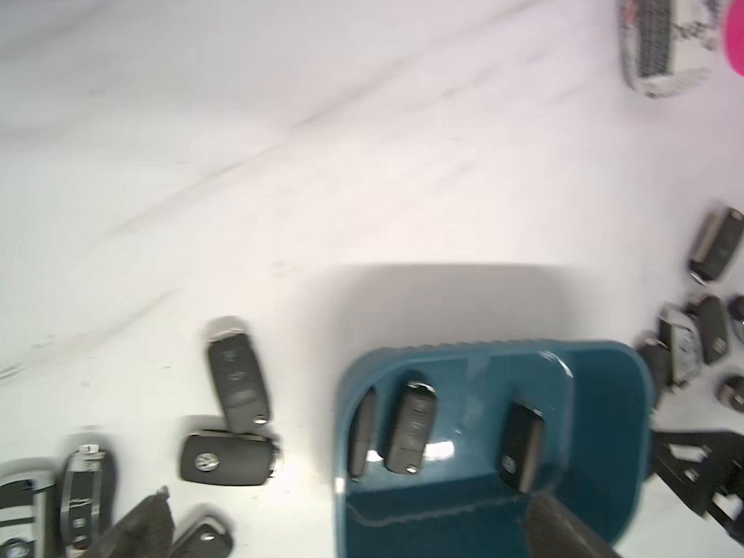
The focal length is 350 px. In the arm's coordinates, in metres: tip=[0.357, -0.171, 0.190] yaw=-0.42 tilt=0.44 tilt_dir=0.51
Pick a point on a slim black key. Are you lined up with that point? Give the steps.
Slim black key: at (236, 369)
Spot straight below the gripper: (273, 353)
Gap right in the picture ≈ -0.026 m
Gap up in the picture ≈ -0.005 m
Picture right, in the arm's axes = (cos(yaw), sin(yaw)) = (cos(-0.42), sin(-0.42)) = (0.913, -0.408)
Picture up, in the arm's axes = (-sin(yaw), cos(yaw)) = (0.408, 0.913)
Move = gap right × picture right + gap up × picture up = -0.026 × (0.913, -0.408) + (-0.005) × (0.408, 0.913) = (-0.026, 0.006) m
New position = tip + move = (0.357, -0.171) + (-0.026, 0.006) = (0.331, -0.165) m
Distance to move = √((-0.026)² + 0.006²) = 0.027 m
Lined up (within 0.02 m)? 0.027 ≥ 0.02, so no
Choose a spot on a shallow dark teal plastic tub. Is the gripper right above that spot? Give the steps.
Shallow dark teal plastic tub: at (428, 532)
Spot straight below the gripper: (273, 353)
Gap right in the picture ≈ 0.115 m
Gap up in the picture ≈ -0.138 m
Picture right, in the arm's axes = (cos(yaw), sin(yaw)) = (cos(-0.42), sin(-0.42)) = (0.913, -0.408)
Picture up, in the arm's axes = (-sin(yaw), cos(yaw)) = (0.408, 0.913)
Move = gap right × picture right + gap up × picture up = 0.115 × (0.913, -0.408) + (-0.138) × (0.408, 0.913) = (0.049, -0.173) m
New position = tip + move = (0.357, -0.171) + (0.049, -0.173) = (0.406, -0.344) m
Distance to move = √(0.049² + (-0.173)²) = 0.180 m
Lined up (within 0.02 m)? 0.180 ≥ 0.02, so no
